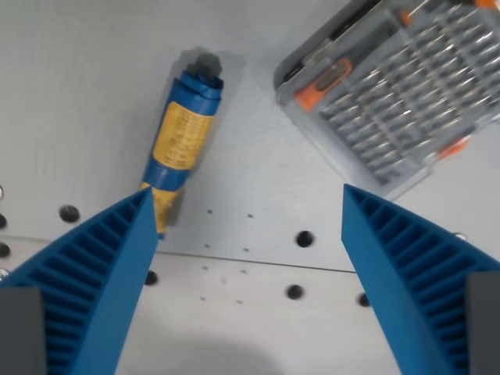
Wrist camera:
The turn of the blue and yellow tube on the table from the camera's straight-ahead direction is 21°.
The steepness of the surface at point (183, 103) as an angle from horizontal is 26°.
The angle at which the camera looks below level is 63°.
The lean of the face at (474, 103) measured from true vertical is 85°.
